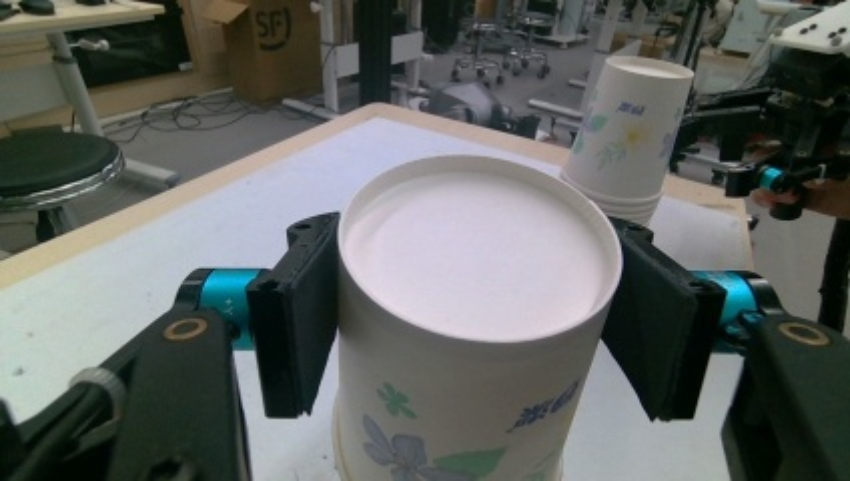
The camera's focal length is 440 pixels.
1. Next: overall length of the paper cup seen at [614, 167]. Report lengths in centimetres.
9.8
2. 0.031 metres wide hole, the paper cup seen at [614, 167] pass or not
no
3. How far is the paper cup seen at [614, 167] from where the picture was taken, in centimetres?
28.2
